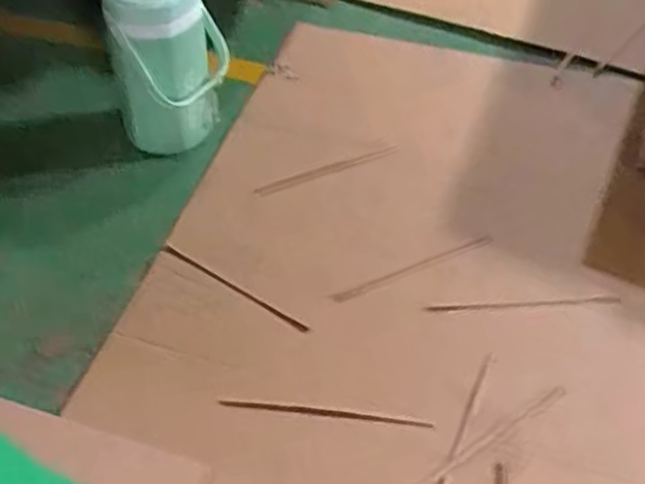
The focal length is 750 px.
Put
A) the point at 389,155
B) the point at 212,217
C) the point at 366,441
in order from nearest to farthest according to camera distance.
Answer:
1. the point at 366,441
2. the point at 212,217
3. the point at 389,155

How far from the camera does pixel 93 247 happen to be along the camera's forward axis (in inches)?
41.56

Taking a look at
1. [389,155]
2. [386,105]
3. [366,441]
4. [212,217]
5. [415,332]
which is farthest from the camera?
[386,105]

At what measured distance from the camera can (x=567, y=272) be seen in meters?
0.998

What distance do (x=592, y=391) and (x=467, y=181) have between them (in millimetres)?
392

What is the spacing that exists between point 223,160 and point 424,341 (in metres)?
0.403

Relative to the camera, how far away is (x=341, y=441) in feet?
2.690

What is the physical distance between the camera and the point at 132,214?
1.065 m

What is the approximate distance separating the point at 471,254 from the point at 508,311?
0.341ft

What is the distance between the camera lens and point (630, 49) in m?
1.441

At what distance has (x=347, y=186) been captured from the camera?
113.2cm

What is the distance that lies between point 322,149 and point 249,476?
539mm

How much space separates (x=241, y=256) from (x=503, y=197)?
1.350 ft

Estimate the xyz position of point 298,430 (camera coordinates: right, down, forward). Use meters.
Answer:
(-0.027, 0.209, 0.831)

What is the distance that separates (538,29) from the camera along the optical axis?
74.96 inches

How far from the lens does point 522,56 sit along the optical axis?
53.21 inches

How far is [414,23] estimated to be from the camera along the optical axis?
1.464 m

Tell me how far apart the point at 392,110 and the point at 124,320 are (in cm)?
64.8

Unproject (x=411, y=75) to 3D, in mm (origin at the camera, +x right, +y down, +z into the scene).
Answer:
(153, -287, 1331)

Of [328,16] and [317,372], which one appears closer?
[317,372]

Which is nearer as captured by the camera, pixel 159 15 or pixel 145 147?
pixel 159 15

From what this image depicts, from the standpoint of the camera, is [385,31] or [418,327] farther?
[385,31]

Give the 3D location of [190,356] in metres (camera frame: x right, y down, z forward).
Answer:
(-0.161, 0.140, 0.909)
